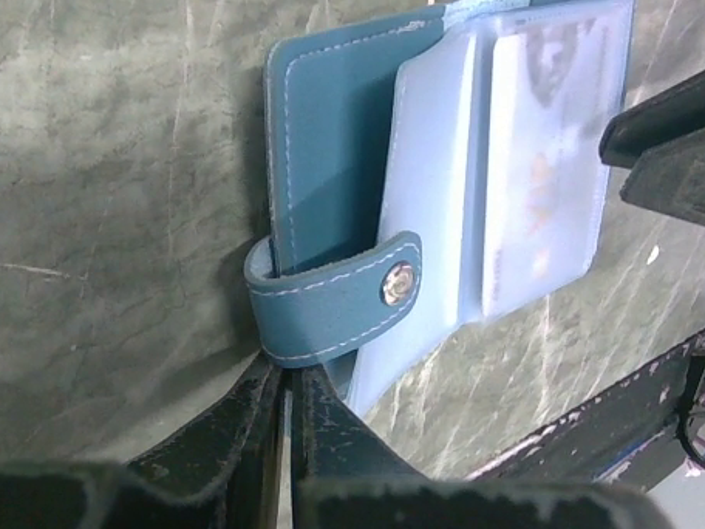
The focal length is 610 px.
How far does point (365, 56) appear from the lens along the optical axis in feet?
0.43

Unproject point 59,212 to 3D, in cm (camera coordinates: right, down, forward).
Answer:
(-5.6, -1.0, 11.3)

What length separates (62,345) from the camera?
0.12 m

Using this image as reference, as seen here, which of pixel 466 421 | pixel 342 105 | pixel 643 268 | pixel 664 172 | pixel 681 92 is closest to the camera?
pixel 342 105

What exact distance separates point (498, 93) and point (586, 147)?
0.05 meters

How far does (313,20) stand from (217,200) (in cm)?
4.5

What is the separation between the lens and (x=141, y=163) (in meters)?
0.12

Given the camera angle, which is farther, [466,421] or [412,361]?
[466,421]

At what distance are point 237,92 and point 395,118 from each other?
0.04 metres

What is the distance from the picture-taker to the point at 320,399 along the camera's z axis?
111 mm

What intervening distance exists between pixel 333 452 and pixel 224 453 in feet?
0.05

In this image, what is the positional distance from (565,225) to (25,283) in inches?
6.60

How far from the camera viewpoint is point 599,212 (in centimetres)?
22.6

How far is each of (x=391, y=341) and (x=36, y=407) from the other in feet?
0.28

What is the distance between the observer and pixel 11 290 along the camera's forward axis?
11.2cm

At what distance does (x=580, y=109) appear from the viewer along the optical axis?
19.2cm

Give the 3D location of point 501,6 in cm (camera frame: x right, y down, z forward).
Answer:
(4.0, -6.9, 16.6)

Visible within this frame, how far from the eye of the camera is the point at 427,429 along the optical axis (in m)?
0.23

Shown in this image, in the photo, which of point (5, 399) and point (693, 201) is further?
point (693, 201)

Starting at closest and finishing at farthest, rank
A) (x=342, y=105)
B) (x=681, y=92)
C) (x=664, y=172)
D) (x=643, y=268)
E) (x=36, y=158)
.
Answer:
1. (x=36, y=158)
2. (x=342, y=105)
3. (x=664, y=172)
4. (x=681, y=92)
5. (x=643, y=268)

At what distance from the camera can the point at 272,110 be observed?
0.380 ft

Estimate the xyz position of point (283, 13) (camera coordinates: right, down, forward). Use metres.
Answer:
(-0.015, -0.054, 0.131)

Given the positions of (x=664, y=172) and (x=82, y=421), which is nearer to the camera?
(x=82, y=421)
